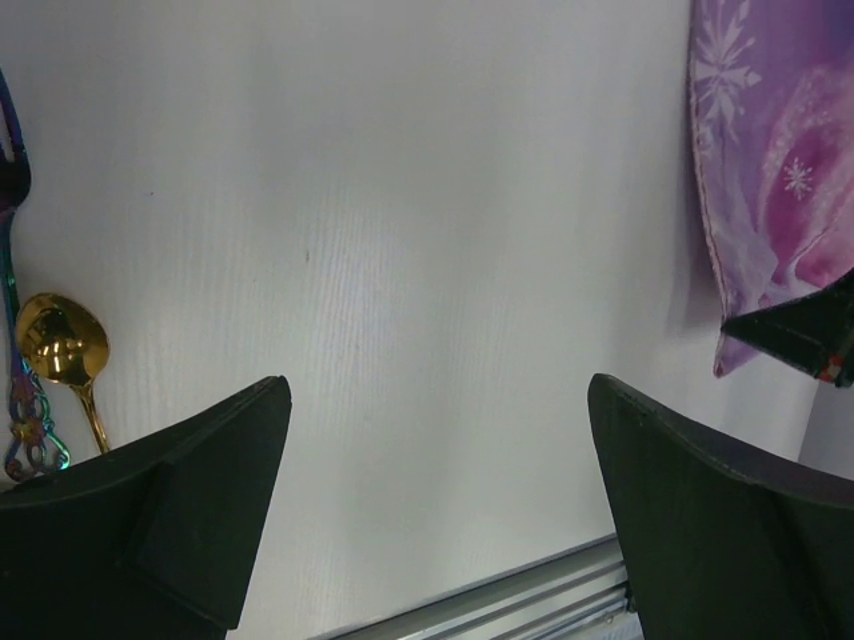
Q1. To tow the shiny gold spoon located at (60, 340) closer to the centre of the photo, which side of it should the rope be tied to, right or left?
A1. Right.

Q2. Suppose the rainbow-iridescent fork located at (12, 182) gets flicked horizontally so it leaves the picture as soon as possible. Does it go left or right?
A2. Left.

